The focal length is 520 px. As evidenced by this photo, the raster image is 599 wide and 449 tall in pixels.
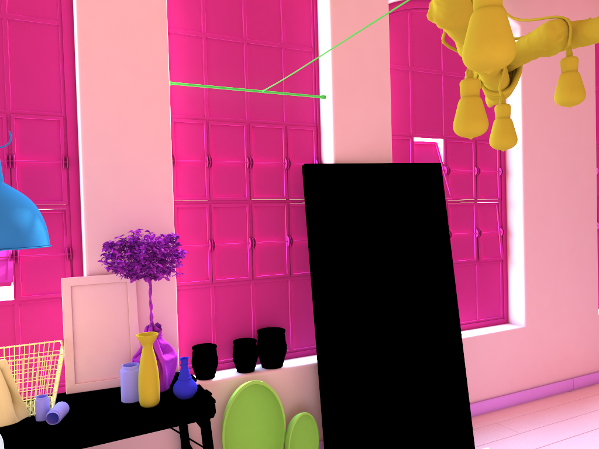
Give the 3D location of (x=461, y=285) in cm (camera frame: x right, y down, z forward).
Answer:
(151, 51, 483)

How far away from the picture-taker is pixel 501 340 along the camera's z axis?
4.75 meters

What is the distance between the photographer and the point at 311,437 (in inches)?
145

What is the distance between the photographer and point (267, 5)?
3.92m

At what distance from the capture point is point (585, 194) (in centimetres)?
527

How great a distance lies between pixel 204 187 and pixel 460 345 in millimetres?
2251

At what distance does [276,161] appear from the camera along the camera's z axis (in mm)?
3961

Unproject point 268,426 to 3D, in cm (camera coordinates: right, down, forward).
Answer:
(-22, 137, 361)

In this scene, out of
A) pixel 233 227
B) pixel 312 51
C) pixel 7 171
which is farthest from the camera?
pixel 312 51

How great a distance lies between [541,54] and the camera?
1.98 meters

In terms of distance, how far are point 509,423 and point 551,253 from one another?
1698mm

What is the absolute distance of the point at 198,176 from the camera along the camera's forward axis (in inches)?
145

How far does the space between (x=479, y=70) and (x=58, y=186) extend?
2.94 meters

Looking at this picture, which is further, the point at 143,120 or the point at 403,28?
the point at 403,28

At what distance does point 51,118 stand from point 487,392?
4161 mm

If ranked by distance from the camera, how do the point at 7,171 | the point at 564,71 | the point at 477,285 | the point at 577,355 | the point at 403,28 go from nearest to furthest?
the point at 564,71
the point at 7,171
the point at 403,28
the point at 477,285
the point at 577,355

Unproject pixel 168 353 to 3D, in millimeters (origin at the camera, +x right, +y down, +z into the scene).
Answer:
(-770, 724, 3054)

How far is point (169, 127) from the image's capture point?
3.38 metres

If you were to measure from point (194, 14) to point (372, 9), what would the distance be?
1.40 metres

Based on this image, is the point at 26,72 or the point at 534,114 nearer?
the point at 26,72

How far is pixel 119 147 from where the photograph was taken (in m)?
3.24

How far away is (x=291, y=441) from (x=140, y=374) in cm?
140

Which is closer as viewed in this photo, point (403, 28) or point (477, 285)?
point (403, 28)
